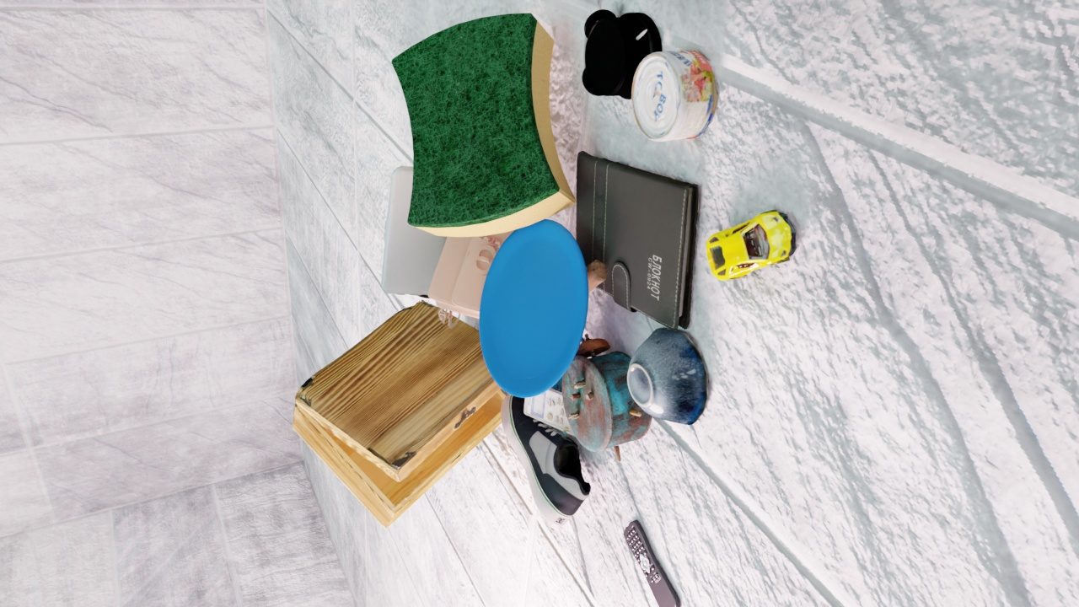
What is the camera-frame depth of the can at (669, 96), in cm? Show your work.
Edge pixels: (674, 50), (674, 140)
True span across the view ~ 8.8 cm
Apparent span = 140 - 50 = 90 px
Focal length ~ 770 px
Distance = focal length * true span / apparent span = 770 * 8.8 / 90 = 75.3 cm
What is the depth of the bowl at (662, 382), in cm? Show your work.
Edge pixels: (668, 328), (669, 421)
True span across the view ~ 10.3 cm
Apparent span = sqrt((669 - 668)**2 + (421 - 328)**2) = 93 px
Distance = focal length * true span / apparent span = 770 * 10.3 / 93 = 85.3 cm
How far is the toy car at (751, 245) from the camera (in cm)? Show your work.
Edge pixels: (708, 261), (795, 229)
True span across the view ~ 8.5 cm
Apparent span = sqrt((795 - 708)**2 + (261 - 229)**2) = 93 px
Distance = focal length * true span / apparent span = 770 * 8.5 / 93 = 70.4 cm
